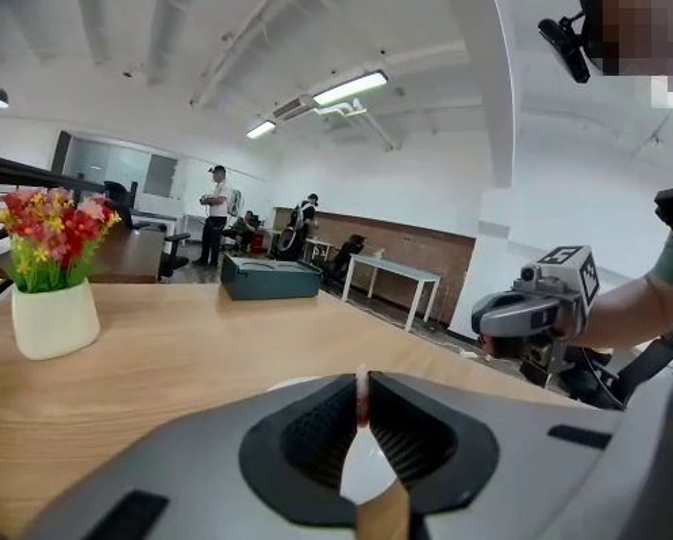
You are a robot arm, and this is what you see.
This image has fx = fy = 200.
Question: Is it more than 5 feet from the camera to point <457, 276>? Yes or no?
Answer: yes

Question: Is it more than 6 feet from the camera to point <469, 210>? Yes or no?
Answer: yes

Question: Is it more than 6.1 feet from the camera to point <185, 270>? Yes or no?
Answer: yes

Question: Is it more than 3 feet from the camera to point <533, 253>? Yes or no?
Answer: yes

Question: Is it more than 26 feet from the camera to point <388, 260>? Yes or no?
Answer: no

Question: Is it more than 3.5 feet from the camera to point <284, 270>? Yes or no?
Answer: no

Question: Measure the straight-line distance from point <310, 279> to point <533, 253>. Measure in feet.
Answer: 9.4 feet

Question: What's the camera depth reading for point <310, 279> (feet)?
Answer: 1.9 feet

